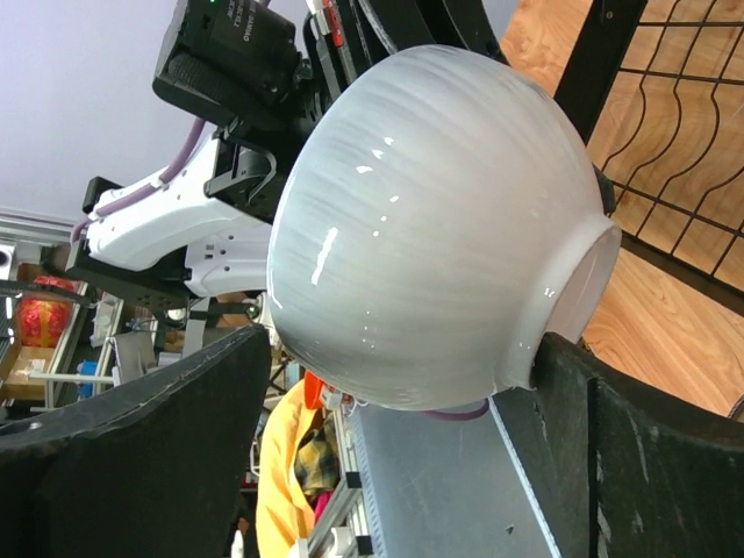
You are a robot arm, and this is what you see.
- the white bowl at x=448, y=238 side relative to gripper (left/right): right
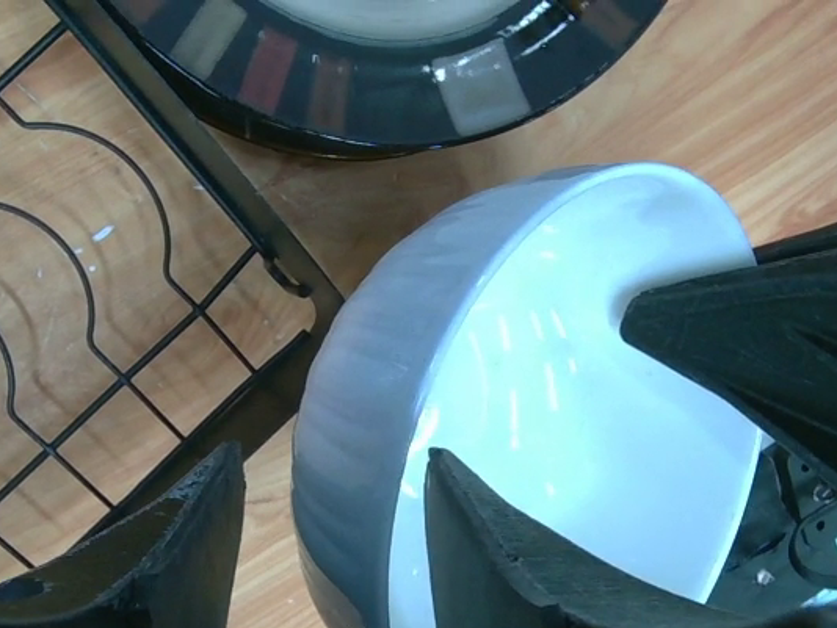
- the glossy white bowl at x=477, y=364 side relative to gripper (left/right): right
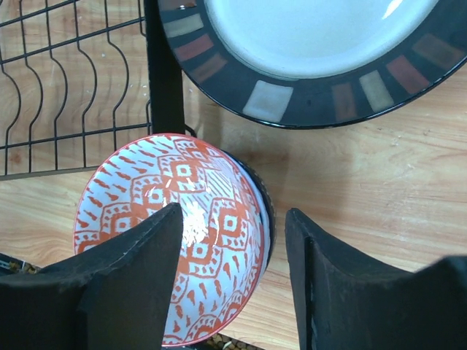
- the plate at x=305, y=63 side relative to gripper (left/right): right
